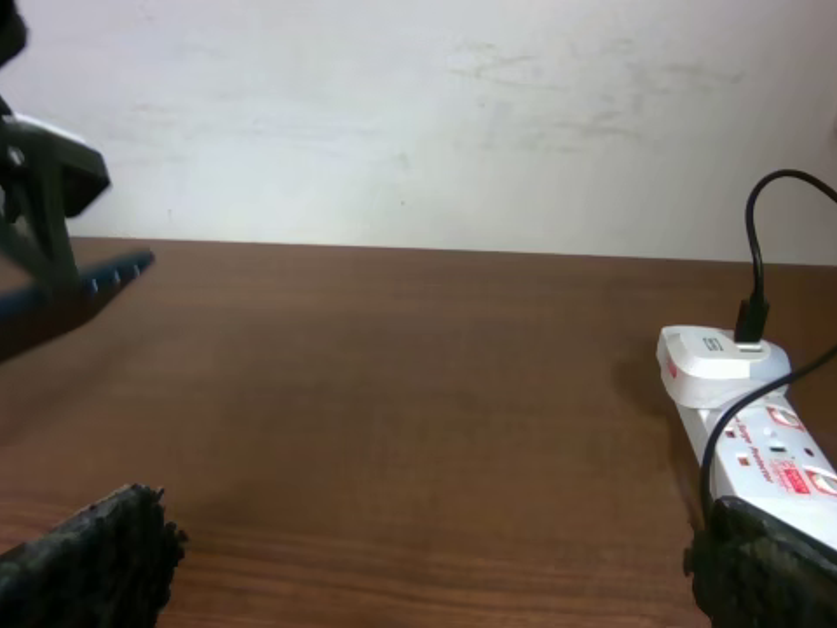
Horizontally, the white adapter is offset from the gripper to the right.
